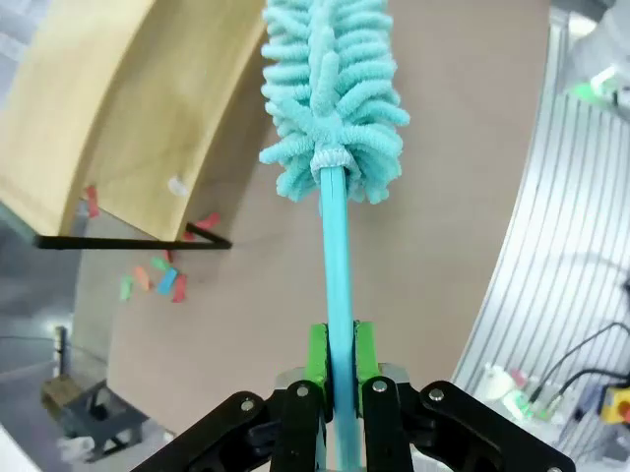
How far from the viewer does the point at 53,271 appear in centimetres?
181.8

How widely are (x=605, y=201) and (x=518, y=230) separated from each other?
0.22 m

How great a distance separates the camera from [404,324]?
0.51 meters

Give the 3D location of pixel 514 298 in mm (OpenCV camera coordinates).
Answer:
(367, 106, 601)

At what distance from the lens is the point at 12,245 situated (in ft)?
6.27

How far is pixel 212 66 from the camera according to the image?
0.40 meters

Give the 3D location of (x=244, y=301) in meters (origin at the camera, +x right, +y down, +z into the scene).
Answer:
(-0.119, 0.094, 0.557)

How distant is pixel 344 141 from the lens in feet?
0.44

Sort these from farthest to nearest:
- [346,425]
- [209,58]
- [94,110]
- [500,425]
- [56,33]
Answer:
[209,58] → [56,33] → [94,110] → [346,425] → [500,425]

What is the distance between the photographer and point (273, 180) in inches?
21.69

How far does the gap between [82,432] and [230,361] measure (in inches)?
55.38

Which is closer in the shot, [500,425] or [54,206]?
[500,425]

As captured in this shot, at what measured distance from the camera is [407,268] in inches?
19.94

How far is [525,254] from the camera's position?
1.966 feet

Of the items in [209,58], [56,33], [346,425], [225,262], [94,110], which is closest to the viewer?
[346,425]

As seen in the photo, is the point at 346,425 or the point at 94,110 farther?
the point at 94,110

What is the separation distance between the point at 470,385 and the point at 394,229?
0.36 m

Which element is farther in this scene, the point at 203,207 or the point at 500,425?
the point at 203,207

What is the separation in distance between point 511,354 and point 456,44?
1.862ft

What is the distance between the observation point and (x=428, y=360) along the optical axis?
496 mm

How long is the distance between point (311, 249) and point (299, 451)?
0.46 metres

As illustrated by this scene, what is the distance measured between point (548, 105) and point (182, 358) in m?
0.86

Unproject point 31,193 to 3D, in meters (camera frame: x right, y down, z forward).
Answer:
(-0.253, -0.043, 0.240)
